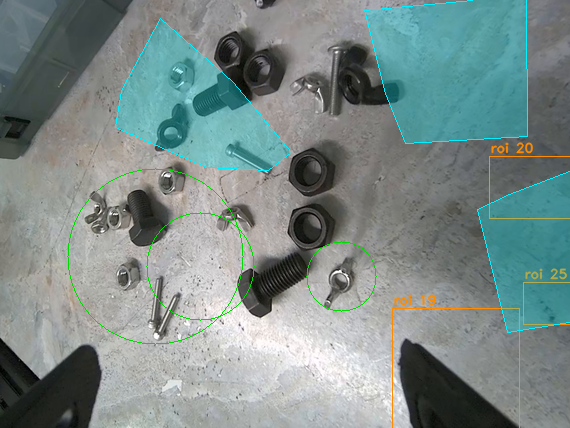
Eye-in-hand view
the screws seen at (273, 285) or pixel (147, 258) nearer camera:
The screws seen at (273, 285).
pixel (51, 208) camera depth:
299 mm.
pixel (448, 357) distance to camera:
166 mm.
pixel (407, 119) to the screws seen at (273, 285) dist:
112 mm.
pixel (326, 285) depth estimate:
188 mm.
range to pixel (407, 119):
171 mm.
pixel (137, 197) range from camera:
231 mm.
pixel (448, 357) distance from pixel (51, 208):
364 mm.
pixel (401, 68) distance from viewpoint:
172 mm.
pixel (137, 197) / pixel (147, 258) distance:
49 mm.
